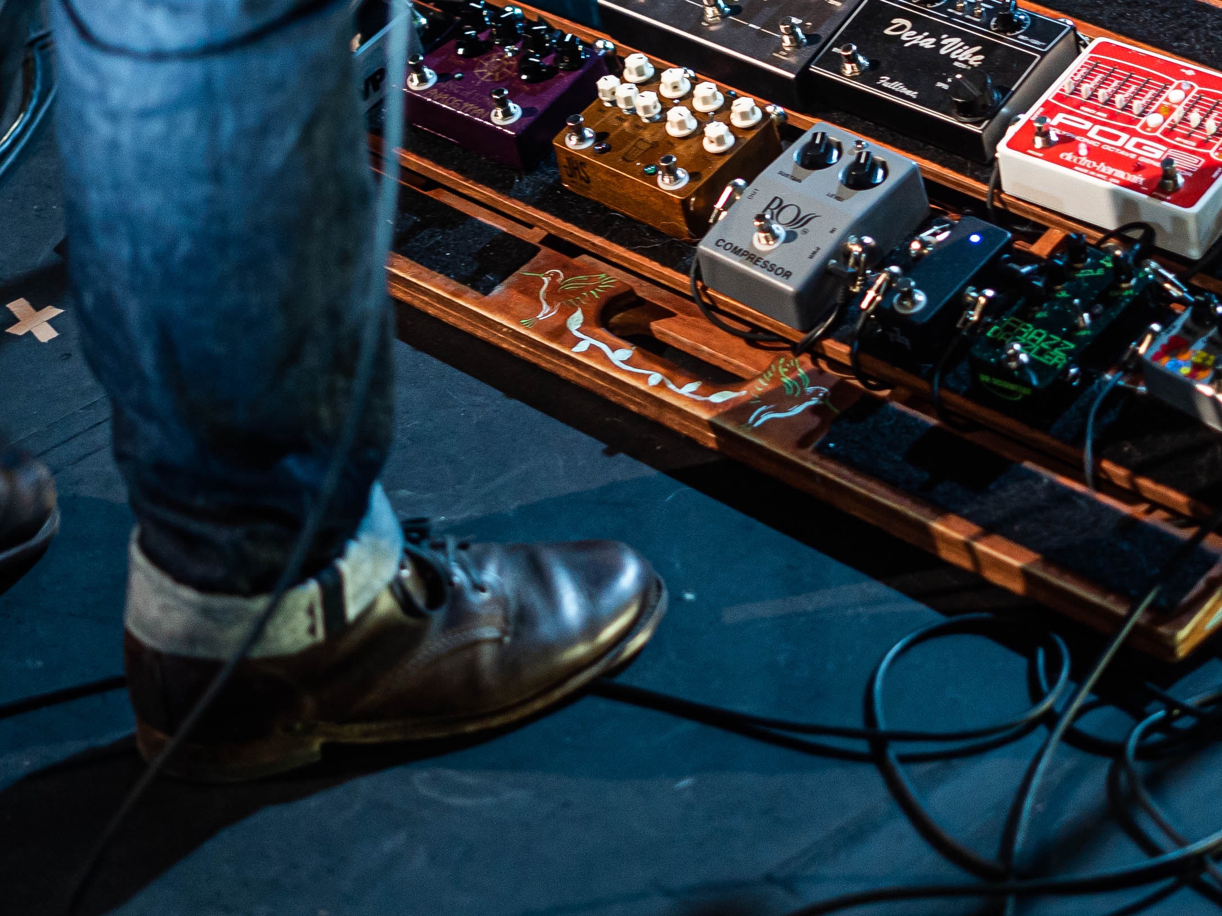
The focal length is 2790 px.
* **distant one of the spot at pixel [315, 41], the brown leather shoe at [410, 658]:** The brown leather shoe at [410, 658].
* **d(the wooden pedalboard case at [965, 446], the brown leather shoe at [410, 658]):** 0.3 meters.
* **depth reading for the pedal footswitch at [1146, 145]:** 1.6 meters.
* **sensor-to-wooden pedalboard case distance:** 1.5 meters.
